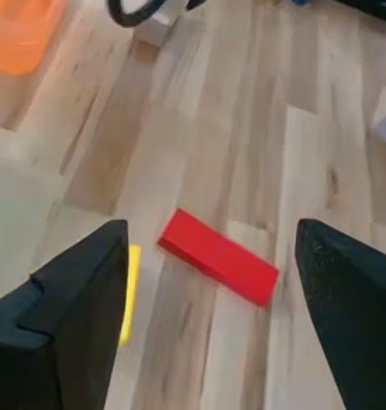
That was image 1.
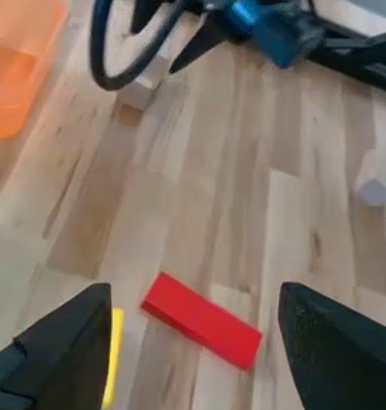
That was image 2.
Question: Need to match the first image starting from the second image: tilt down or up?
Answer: down

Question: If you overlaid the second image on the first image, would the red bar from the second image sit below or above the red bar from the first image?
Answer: below

